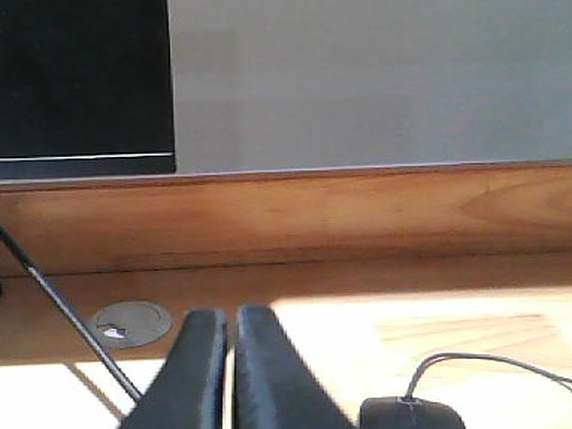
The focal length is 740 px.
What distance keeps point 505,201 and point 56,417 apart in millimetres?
407

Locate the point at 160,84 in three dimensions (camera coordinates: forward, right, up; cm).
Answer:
(41.6, -7.1, 7.5)

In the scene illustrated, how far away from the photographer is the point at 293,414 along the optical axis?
0.281 ft

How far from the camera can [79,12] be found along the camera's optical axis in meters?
0.40

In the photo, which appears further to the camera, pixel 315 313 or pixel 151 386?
pixel 315 313

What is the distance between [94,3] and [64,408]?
0.25 m

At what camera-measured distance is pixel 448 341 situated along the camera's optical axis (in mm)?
540

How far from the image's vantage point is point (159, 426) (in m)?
0.08

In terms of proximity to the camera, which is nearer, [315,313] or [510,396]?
[510,396]

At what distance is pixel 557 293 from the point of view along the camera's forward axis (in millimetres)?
606

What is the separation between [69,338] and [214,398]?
1.575 feet

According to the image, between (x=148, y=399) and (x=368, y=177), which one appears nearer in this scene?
(x=148, y=399)

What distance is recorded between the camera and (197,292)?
1.975ft

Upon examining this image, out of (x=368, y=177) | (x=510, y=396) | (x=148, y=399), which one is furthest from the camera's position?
(x=368, y=177)

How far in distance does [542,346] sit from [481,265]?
0.12m

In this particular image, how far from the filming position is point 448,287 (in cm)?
61.2

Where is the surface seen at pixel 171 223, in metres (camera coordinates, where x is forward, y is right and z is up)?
(0.621, -0.097, -0.008)

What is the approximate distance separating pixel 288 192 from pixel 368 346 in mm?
155

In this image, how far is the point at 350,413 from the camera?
471 millimetres

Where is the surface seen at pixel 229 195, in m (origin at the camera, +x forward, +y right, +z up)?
(0.619, -0.047, 0.016)

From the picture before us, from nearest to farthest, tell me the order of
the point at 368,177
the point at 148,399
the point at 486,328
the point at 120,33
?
1. the point at 148,399
2. the point at 120,33
3. the point at 486,328
4. the point at 368,177

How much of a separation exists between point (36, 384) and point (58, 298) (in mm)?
77

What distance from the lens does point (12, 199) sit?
23.25 inches
